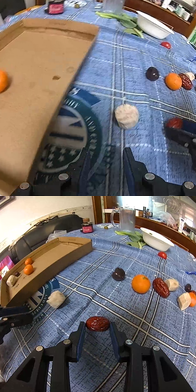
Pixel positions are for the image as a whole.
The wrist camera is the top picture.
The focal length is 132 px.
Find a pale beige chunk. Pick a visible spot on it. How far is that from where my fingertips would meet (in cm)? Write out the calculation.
Where the fingertips would meet: pixel (106, 150), depth ≈ 13.1 cm
Pale beige chunk: pixel (126, 116), depth ≈ 15.3 cm
Ahead = object depth − fingertip depth = 15.3 − 13.1 = 2.2 cm
Right of the fingertips ≈ 2.3 cm
Down from the fingertips ≈ -3.5 cm
Straight-line distance = √(ahead² + right² + down²) = √(2.2² + 2.3² + (-3.5)²) = 4.7 cm
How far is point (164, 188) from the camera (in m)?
0.06
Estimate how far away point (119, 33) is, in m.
0.29
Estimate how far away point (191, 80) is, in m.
0.27
